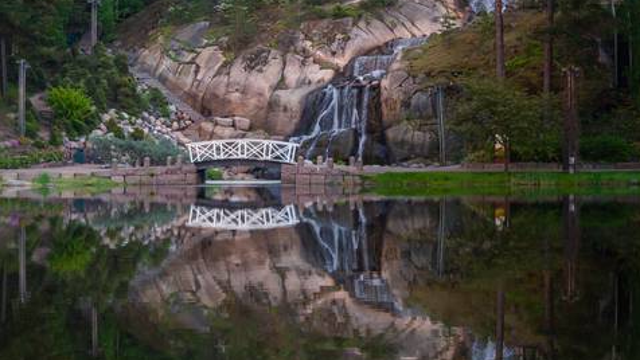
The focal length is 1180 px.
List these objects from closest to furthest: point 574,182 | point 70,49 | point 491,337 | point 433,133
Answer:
point 491,337 → point 574,182 → point 433,133 → point 70,49

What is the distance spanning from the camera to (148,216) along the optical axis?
123 feet

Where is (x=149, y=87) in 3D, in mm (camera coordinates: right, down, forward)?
(-11260, -6102, 78006)

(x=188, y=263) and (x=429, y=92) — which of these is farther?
(x=429, y=92)

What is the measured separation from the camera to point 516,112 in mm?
50929

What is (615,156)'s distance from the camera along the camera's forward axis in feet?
180

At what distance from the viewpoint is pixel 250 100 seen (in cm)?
7454

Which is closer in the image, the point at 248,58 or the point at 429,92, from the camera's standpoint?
the point at 429,92

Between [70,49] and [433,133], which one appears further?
[70,49]

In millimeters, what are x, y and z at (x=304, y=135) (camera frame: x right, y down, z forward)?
(-926, -2690, 70776)

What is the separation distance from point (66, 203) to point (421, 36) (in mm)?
35765

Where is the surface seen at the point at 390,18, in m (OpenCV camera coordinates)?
(4.53, -10.42, 76.45)

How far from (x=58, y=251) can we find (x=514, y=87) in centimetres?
3296

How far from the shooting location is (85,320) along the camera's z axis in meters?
16.3

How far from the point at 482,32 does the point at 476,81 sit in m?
12.4

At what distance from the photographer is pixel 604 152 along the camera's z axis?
54889 mm

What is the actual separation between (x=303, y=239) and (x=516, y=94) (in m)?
25.0

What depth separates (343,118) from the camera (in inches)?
2643

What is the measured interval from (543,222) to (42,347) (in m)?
20.2

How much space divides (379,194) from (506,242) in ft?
80.9

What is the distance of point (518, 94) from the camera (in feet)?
170

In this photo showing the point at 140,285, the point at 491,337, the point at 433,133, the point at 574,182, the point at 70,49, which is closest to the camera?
the point at 491,337

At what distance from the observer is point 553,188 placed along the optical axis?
1981 inches
